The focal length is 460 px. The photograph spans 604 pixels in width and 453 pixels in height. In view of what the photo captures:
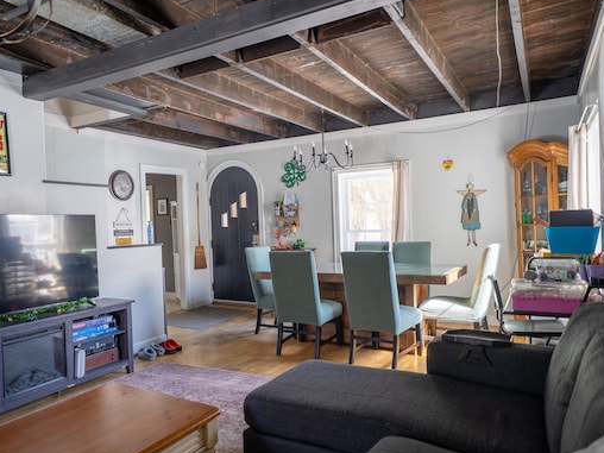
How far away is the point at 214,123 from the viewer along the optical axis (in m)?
5.72

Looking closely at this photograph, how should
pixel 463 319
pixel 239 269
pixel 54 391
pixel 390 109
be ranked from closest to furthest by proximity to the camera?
pixel 54 391, pixel 463 319, pixel 390 109, pixel 239 269

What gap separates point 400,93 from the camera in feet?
15.7

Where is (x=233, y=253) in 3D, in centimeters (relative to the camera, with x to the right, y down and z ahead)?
(-101, 40, 667)

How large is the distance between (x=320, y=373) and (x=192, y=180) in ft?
16.3

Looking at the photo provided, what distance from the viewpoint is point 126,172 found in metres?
5.55

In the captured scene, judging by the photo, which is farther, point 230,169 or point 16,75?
point 230,169

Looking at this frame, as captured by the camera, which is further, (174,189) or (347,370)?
(174,189)

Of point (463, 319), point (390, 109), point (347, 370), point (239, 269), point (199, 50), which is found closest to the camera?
point (347, 370)

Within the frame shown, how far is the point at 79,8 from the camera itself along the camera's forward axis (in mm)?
2508

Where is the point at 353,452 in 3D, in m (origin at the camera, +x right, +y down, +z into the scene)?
(0.19, 0.86, 1.72)

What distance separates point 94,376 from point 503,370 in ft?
9.65

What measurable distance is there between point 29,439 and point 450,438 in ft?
5.18

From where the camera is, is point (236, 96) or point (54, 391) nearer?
point (54, 391)

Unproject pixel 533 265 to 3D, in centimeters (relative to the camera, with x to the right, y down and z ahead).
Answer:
(163, 28, 332)

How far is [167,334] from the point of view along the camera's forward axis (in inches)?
183

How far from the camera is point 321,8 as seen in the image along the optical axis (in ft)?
7.29

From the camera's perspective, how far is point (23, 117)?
3410 millimetres

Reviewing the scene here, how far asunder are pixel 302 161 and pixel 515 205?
261 centimetres

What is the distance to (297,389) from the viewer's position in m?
1.96

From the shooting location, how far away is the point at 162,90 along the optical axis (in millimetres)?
4027

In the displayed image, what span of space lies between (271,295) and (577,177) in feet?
9.32

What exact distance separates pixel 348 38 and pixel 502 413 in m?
2.61
